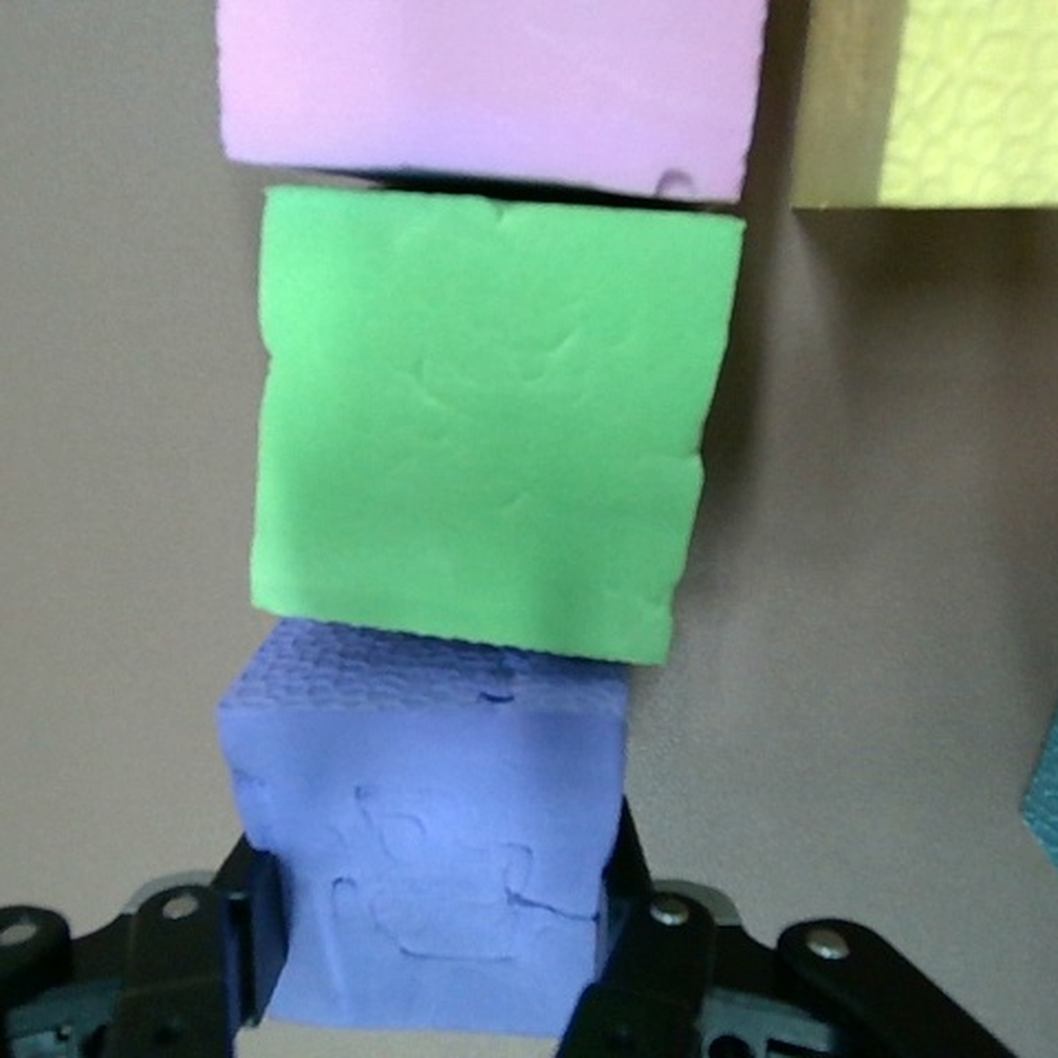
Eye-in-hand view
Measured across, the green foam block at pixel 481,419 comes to 2.3 inches.
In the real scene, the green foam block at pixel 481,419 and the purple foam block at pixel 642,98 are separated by 1.7 inches, point to point.
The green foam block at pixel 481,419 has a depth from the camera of 4.4 inches.
